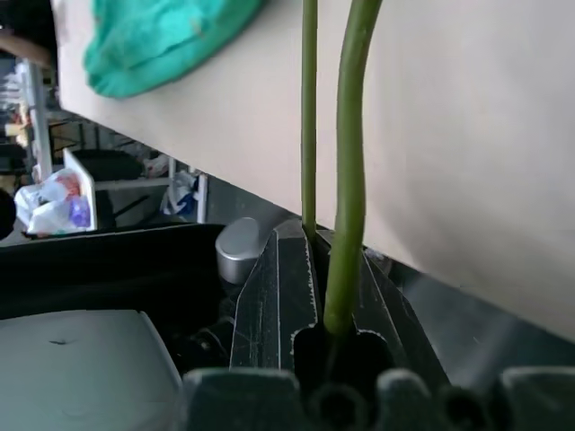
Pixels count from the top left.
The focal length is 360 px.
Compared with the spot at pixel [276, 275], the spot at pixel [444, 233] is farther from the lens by 4 cm.
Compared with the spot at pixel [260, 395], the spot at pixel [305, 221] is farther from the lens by 5 cm.
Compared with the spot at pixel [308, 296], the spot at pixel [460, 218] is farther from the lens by 4 cm.
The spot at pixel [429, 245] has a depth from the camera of 11 cm.
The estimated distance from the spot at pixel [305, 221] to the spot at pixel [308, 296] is 3 cm.
